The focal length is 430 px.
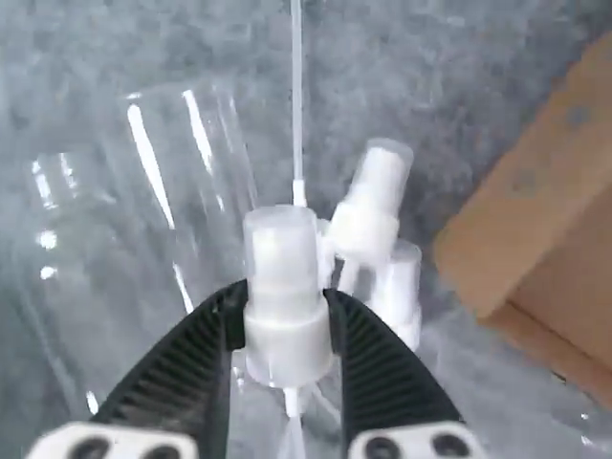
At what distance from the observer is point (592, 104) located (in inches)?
5.08

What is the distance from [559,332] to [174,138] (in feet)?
0.57

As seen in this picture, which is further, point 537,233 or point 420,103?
point 420,103

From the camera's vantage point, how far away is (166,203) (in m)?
0.17

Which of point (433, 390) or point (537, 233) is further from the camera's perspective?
point (537, 233)

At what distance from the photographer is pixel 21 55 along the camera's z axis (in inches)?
5.97

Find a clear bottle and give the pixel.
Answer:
[124, 239]

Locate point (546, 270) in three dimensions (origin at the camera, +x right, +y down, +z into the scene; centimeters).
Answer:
(9.2, 1.6, 17.2)

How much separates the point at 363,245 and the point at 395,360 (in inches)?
2.14

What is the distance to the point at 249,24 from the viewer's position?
0.15 meters

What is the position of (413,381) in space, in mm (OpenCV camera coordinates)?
(21, 32, 92)

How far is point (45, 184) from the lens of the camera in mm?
165

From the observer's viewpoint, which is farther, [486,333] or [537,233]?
[486,333]

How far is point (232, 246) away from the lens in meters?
0.17

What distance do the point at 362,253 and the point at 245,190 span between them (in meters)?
0.05

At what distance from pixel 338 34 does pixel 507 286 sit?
0.10 meters

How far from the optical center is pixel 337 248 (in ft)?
0.49

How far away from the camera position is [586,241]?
16.9 centimetres
